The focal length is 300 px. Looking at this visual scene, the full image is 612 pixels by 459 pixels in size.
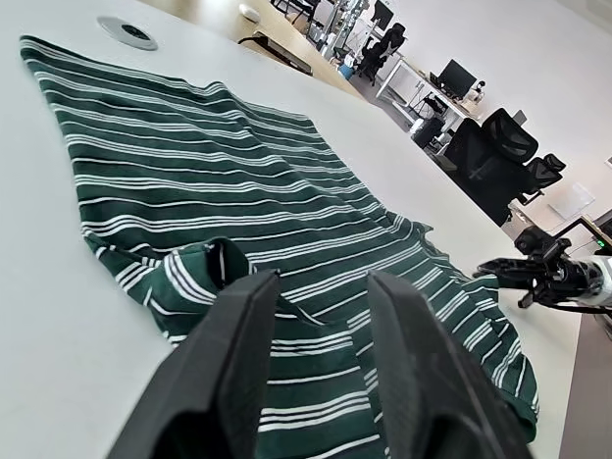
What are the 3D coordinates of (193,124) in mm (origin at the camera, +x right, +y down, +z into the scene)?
(-109, -102, 297)

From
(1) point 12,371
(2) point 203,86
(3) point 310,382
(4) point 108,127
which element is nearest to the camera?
(1) point 12,371

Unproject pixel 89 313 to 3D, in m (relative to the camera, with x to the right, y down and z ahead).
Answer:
(-0.103, 0.040, 0.142)

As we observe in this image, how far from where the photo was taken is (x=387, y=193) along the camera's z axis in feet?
1.49

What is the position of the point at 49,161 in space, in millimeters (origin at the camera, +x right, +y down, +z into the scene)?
(-159, -42, 189)

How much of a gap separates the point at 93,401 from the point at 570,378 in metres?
0.48

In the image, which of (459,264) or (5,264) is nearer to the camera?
(5,264)

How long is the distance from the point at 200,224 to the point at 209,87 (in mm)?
225

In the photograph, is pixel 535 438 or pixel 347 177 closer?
pixel 535 438

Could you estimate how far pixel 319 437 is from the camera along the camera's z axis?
14.6 cm

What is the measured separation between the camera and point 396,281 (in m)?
0.08

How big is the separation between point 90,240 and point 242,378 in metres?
0.14

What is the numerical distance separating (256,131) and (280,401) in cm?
30.0

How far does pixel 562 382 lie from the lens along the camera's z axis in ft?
1.08

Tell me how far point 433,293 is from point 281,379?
7.88 inches

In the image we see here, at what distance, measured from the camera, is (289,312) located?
19.6 cm

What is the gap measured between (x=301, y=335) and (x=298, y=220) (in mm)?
116

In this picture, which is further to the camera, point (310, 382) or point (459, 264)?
point (459, 264)

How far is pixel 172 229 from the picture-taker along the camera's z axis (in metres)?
0.19

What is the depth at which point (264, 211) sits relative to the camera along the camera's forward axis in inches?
10.07

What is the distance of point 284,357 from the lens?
0.17 m

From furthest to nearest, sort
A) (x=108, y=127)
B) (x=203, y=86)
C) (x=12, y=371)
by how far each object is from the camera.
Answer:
(x=203, y=86) → (x=108, y=127) → (x=12, y=371)

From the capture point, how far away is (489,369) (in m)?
0.26
